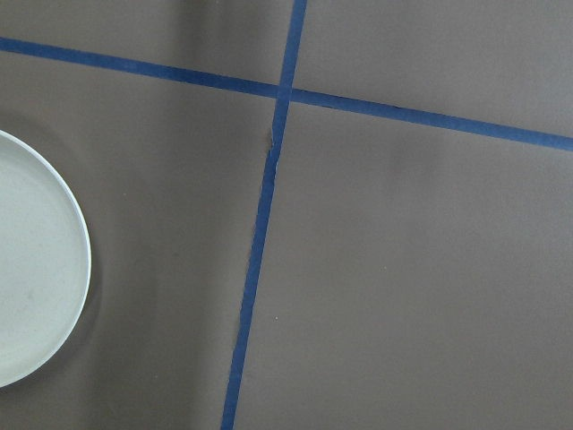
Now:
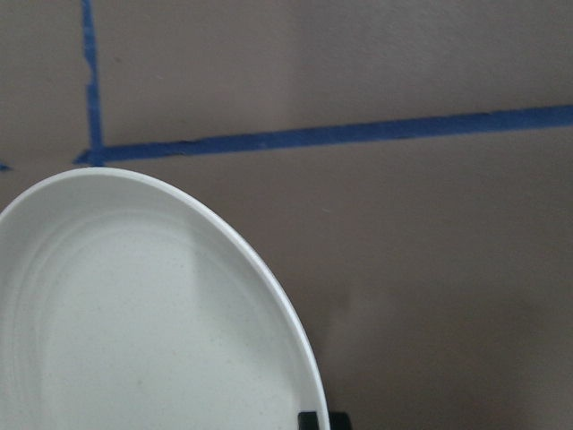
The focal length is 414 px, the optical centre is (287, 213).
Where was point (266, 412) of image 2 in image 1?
out of view
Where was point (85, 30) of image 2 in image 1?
out of view
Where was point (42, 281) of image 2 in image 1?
out of view
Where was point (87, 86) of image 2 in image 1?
out of view
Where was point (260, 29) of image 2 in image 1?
out of view
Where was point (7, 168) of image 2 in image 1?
out of view
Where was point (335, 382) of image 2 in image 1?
out of view
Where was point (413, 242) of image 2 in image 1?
[7, 124]
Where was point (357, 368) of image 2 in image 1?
out of view
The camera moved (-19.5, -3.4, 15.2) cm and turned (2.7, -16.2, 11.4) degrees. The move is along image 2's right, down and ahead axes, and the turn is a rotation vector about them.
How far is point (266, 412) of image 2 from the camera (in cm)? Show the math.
Match in image 1: out of view, so can't triangulate
Depth by eye ≈ 17.2 cm
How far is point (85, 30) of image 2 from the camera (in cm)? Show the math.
Match in image 1: out of view, so can't triangulate
Depth by eye ≈ 26.8 cm
